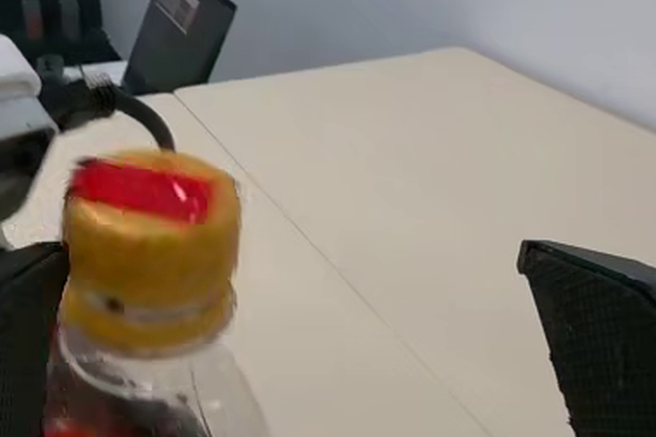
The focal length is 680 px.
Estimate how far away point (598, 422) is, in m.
0.08
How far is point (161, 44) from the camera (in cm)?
101.1
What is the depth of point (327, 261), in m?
0.47
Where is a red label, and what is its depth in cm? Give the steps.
Pixel: (168, 196)
Endpoints: (76, 174), (209, 204)
Size in pixels = sqrt((209 - 76)^2 + (204 - 174)^2) = 136 px
Physical size ≈ 2.3 cm
Depth = focal length * physical size / size in pixels = 680 * 2.3 / 136 = 11.5 cm
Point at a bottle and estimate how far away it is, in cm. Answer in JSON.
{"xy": [133, 318], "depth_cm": 11.1}
